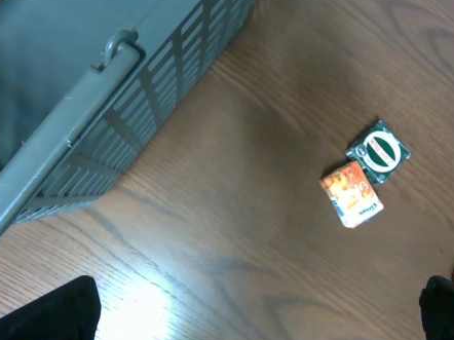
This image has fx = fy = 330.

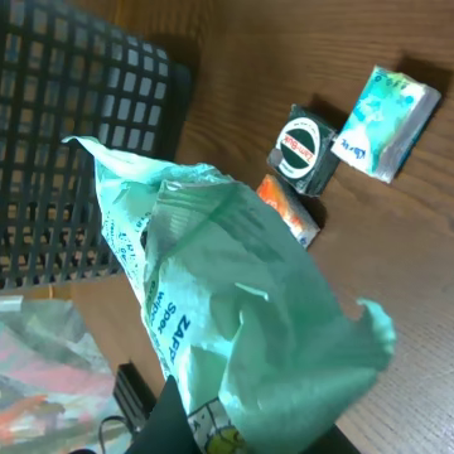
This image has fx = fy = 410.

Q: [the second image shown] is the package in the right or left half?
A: right
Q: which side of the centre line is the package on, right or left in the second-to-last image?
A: right
